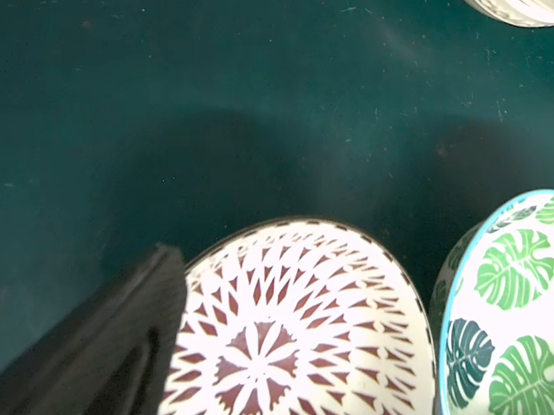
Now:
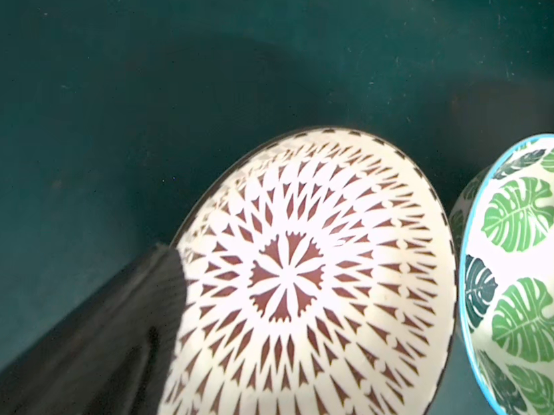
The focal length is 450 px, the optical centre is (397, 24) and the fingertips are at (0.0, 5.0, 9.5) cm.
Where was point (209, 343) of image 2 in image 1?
out of view
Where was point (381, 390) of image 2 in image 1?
out of view
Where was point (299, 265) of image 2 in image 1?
[270, 354]
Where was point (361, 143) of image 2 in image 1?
[322, 230]
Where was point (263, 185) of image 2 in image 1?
[223, 277]
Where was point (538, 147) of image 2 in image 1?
[527, 205]
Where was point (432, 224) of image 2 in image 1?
[406, 309]
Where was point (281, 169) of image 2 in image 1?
[241, 258]
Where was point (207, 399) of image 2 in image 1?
out of view
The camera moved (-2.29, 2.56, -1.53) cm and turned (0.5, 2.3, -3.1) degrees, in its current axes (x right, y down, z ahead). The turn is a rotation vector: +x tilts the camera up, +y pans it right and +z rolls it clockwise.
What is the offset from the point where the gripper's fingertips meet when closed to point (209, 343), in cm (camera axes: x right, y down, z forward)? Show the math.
Same point in image 1: out of view, so can't triangulate
Depth ≈ 16.7 cm
Right of the camera ≈ -7.0 cm
Down from the camera ≈ 11.2 cm
From the fingertips = (right, down, depth) - fingertips = (-7.0, 11.2, 16.7) - (0.0, 5.0, 9.5) = (-7.0, 6.2, 7.2) cm
If I closed now, would that point be between the fingertips? no
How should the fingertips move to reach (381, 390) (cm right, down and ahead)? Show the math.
Same point in image 1: out of view, so can't triangulate
Depth ≈ 17.3 cm
Right of the camera ≈ -0.6 cm
Down from the camera ≈ 13.3 cm
From the fingertips = (right, down, depth) - fingertips = (-0.6, 13.3, 17.3) - (0.0, 5.0, 9.5) = (-0.6, 8.3, 7.8) cm
If I closed now, would that point be between the fingertips? no
